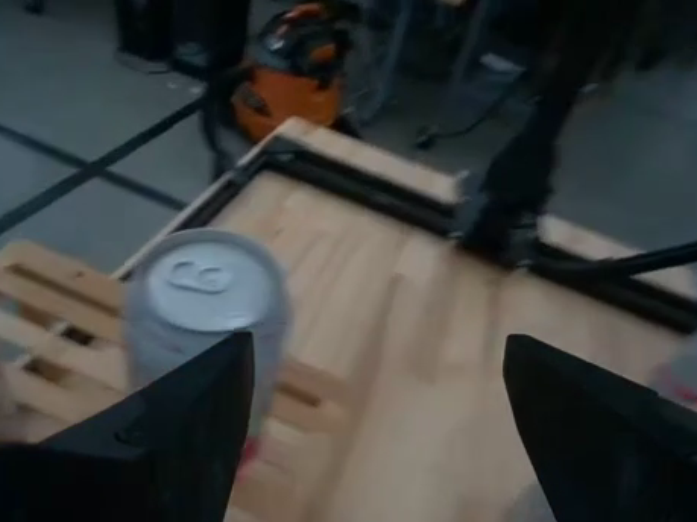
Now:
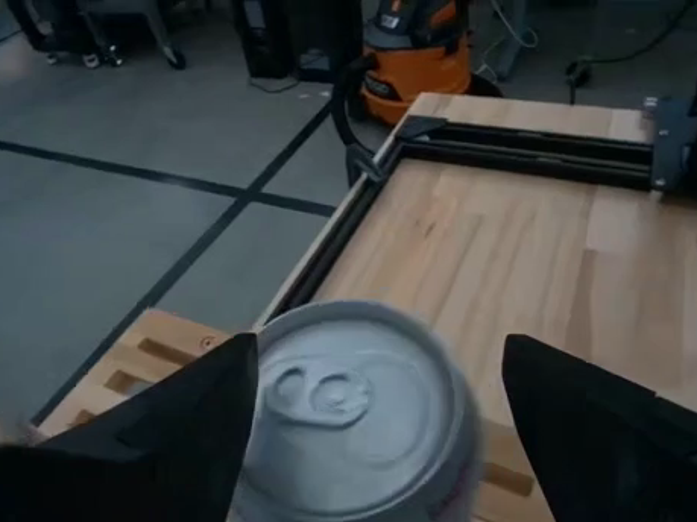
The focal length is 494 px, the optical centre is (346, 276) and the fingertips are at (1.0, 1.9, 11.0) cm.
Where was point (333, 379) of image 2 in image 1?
[211, 270]
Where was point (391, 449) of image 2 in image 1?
[239, 307]
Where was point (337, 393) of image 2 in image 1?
[213, 276]
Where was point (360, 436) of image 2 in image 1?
[222, 299]
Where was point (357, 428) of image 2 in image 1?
[221, 295]
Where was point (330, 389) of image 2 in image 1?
[208, 274]
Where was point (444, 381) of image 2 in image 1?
[276, 284]
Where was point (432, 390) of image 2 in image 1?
[268, 285]
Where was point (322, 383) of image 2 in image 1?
[204, 270]
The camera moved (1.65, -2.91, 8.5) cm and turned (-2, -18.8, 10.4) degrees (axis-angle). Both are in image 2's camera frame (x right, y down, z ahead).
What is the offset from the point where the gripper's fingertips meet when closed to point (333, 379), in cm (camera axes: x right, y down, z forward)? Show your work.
Same point in image 1: (211, 270)
Lens distortion: small
Without the rotation = (211, 270) rotated by (2, 18.8, -10.4) degrees = (375, 262)
Parallax in y = 262 − 379 = -117 px
Pixels from centre = 262 − 276 = -14 px
Depth = (focal length × move down − pixels from centre × move ahead) / parallax = (494 × (-2.91) − (-14) × 8.5) / (-117) = (-1437.54 − (-119)) / (-117) = -1318.54 / (-117) = 11.3 cm
Right of the camera = (x − centre x) × depth / focal length = (333 − 346) × 11.3 / 494 = -0.3 cm
Down from the camera = (y − centre y) × depth / focal length = (379 − 276) × 11.3 / 494 = 2.4 cm
Offset = (right, down, depth) − fingertips = (-0.3, 2.4, 11.3) − (1.0, 1.9, 11.0) = (-1.3, 0.5, 0.3) cm
Is that point where the fingertips would close? yes
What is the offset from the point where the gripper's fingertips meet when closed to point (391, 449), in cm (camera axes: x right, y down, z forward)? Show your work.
Same point in image 1: (239, 307)
Lens distortion: small
Without the rotation = (239, 307) rotated by (2, 18.8, -10.4) degrees = (408, 293)
Parallax in y = 293 − 449 = -156 px
Pixels from centre = 293 − 276 = 17 px
Depth = (focal length × move down − pixels from centre × move ahead) / parallax = (494 × (-2.91) − 17 × 8.5) / (-156) = (-1437.54 − 144.5) / (-156) = -1582.04 / (-156) = 10.1 cm
Right of the camera = (x − centre x) × depth / focal length = (391 − 346) × 10.1 / 494 = 0.9 cm
Down from the camera = (y − centre y) × depth / focal length = (449 − 276) × 10.1 / 494 = 3.5 cm
Offset = (right, down, depth) − fingertips = (0.9, 3.5, 10.1) − (1.0, 1.9, 11.0) = (-0.1, 1.6, -0.9) cm
Is that point where the fingertips would close? maybe
